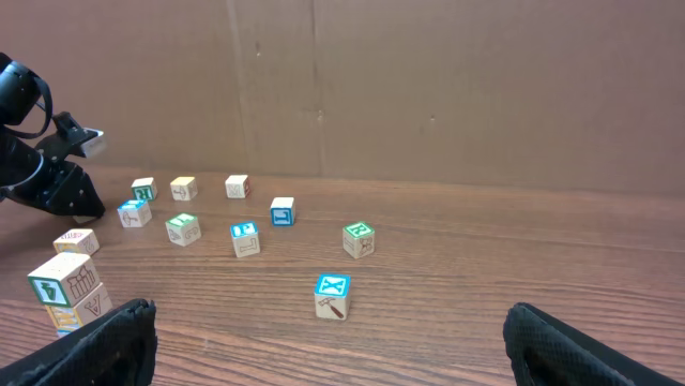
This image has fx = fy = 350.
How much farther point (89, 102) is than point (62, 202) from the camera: 22.6 cm.
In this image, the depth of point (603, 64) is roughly 48.2 cm.
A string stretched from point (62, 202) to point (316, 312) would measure 38.9 cm.
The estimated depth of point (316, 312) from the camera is 33.4 cm.
